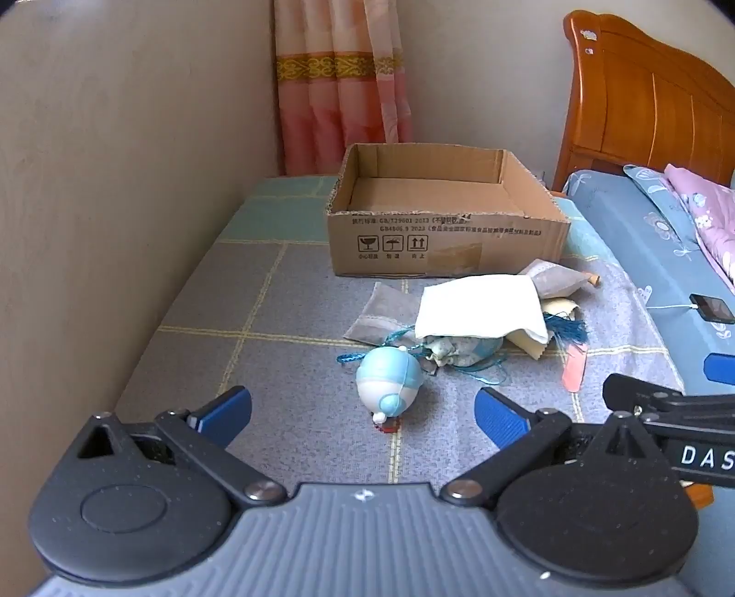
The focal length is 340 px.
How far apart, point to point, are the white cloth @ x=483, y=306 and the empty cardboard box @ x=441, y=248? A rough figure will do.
~9 cm
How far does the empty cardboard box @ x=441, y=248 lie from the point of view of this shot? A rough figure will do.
~33 cm
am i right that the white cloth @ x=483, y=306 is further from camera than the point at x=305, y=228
No
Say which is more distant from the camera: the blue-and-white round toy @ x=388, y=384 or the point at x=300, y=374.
The point at x=300, y=374
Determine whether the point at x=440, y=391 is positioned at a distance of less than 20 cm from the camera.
No
